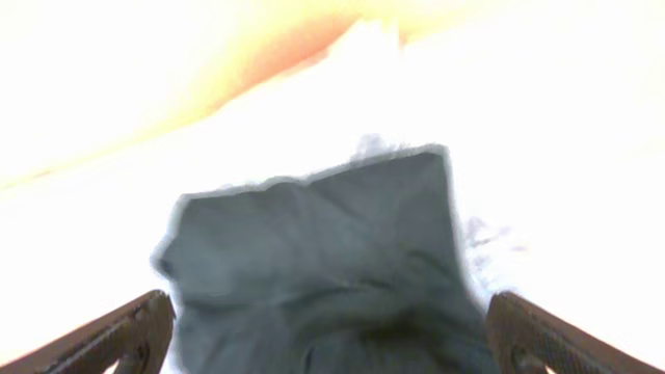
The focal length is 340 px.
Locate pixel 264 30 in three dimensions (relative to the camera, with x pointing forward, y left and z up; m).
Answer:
(0.283, 0.055, 0.131)

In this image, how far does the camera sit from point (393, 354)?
0.194 m

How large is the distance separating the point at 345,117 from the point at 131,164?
0.830ft

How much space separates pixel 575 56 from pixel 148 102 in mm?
413

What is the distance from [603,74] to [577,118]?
5.4 centimetres

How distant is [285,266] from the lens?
200mm

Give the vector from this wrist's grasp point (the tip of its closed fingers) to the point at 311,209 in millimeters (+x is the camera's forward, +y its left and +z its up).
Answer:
(108, 11, 21)

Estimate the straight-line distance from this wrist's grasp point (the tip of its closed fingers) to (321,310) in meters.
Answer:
0.115

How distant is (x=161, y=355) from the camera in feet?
0.293

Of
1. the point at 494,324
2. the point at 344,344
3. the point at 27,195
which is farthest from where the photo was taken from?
the point at 27,195

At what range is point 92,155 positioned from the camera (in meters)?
0.356

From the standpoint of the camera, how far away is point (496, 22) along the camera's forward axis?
0.338 meters

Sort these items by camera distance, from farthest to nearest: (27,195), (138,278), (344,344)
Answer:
(27,195) > (138,278) > (344,344)

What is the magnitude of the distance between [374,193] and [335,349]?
0.315ft

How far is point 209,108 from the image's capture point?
347 mm

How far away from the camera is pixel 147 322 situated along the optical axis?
8.2cm

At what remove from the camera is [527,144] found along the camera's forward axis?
12.32 inches

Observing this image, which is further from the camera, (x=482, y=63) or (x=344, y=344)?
(x=482, y=63)

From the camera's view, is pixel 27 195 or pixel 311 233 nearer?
pixel 311 233

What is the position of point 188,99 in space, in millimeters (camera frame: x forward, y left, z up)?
(327, 137, 84)

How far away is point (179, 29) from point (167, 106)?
0.093m

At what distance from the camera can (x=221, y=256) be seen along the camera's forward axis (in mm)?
203

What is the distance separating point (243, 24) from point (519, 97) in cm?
26.2

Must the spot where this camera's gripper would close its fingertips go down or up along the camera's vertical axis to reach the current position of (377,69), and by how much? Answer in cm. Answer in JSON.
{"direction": "up", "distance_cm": 11.1}

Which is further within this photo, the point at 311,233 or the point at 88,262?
the point at 88,262

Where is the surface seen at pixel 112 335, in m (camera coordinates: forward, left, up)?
(0.070, 0.045, -0.031)

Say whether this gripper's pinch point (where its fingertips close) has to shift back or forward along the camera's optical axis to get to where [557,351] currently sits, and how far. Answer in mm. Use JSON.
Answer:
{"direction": "back", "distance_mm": 28}
